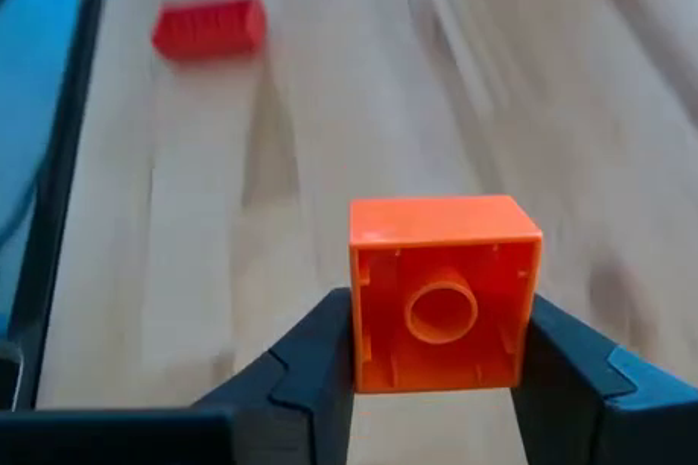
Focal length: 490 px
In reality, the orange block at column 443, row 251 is 3.1 cm wide.
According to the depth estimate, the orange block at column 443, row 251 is 8.3 cm from the camera.
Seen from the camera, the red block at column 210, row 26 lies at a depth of 28.8 cm.
